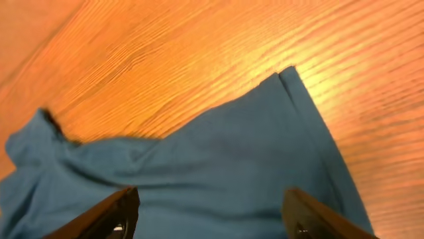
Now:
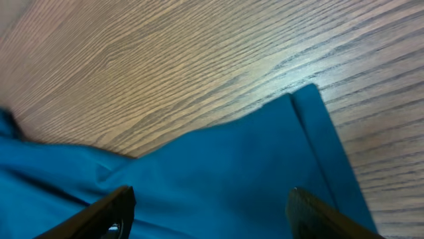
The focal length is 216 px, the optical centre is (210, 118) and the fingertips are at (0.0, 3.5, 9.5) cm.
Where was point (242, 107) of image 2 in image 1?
[240, 85]
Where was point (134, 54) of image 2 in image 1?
[155, 57]
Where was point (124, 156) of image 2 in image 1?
[150, 138]
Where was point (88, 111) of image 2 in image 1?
[116, 106]
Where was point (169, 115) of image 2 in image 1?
[186, 99]
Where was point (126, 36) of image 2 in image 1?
[148, 45]
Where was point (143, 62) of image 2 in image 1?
[163, 63]
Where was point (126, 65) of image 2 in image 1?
[149, 66]
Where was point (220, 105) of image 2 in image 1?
[224, 87]
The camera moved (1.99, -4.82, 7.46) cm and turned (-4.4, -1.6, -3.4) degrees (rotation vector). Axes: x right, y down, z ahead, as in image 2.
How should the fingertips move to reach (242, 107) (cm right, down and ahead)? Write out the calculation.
In image 1: (240, 85)
Lens distortion: small
Corrected for the turn = (240, 85) rotated by (4.4, 1.6, 3.4) degrees = (249, 70)
Parallax in y = 70 - 107 = -37 px
Pixels from centre = 70 - 118 = -48 px
Depth = (focal length * move down - pixels from centre * move ahead) / parallax = (216 * (-4.82) - (-48) * 7.46) / (-37) = (-1041.12 - (-358.08)) / (-37) = -683.04 / (-37) = 18.5 cm
Right of the camera = (x - centre x) * depth / focal length = (242 - 210) * 18.5 / 216 = 2.7 cm
Down from the camera = (y - centre y) * depth / focal length = (107 - 118) * 18.5 / 216 = -0.9 cm
From the fingertips = (right, down, depth) - fingertips = (2.7, -0.9, 18.5) - (0.0, 3.5, 9.5) = (2.7, -4.4, 9.0) cm
Between the fingers? no
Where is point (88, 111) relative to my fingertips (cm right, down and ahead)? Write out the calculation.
In image 1: (116, 106)
Lens distortion: small
Corrected for the turn = (116, 106) rotated by (4.4, 1.6, 3.4) degrees = (124, 84)
Parallax in x = 124 - 88 = 36 px
Pixels from centre = 124 - 210 = -86 px
Depth = (focal length * move right - pixels from centre * move ahead) / parallax = (216 * 1.99 - (-86) * 7.46) / 36 = (429.84 - (-641.56)) / 36 = 1071.4 / 36 = 29.8 cm
Right of the camera = (x - centre x) * depth / focal length = (88 - 210) * 29.8 / 216 = -16.8 cm
Down from the camera = (y - centre y) * depth / focal length = (111 - 118) * 29.8 / 216 = -1.0 cm
From the fingertips = (right, down, depth) - fingertips = (-16.8, -1.0, 29.8) - (0.0, 3.5, 9.5) = (-16.8, -4.5, 20.3) cm
Between the fingers? no
